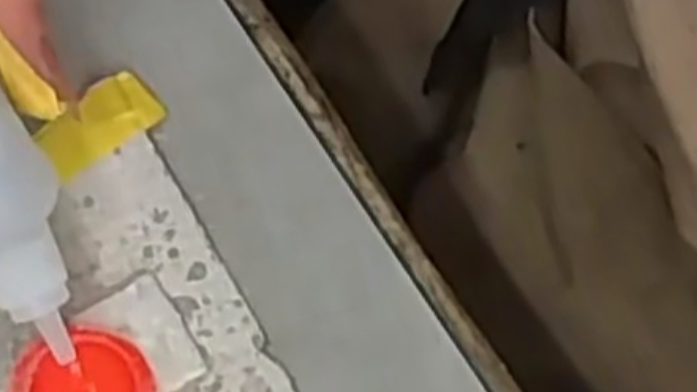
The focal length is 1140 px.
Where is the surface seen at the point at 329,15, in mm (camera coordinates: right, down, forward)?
(-8, -75, 474)

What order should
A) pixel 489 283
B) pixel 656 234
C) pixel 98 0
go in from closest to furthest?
pixel 98 0
pixel 656 234
pixel 489 283

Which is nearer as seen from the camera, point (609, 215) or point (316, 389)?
point (316, 389)

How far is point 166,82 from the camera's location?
0.857ft

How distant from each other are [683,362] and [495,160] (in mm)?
95

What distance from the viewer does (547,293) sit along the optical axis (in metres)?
0.374

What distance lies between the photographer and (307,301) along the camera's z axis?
9.73 inches

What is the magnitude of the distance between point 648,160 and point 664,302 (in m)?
0.045

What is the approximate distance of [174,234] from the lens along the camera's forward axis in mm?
250

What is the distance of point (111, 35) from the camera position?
0.266 metres

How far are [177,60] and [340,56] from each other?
201 mm

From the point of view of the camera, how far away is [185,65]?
0.264 meters

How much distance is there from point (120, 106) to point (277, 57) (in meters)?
0.039

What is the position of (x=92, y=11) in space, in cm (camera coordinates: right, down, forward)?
(-6.0, -4.3, 26.7)

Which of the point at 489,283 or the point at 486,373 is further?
the point at 489,283

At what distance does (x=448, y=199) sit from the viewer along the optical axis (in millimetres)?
441

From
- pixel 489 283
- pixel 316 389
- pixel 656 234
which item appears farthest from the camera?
pixel 489 283

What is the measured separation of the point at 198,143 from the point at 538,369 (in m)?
0.192

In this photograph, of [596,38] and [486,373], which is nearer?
[486,373]

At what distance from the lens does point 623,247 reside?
0.365 metres

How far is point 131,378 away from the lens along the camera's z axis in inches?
9.39

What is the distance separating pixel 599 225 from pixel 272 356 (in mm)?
161

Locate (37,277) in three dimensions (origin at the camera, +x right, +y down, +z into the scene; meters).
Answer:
(-0.063, 0.016, 0.229)
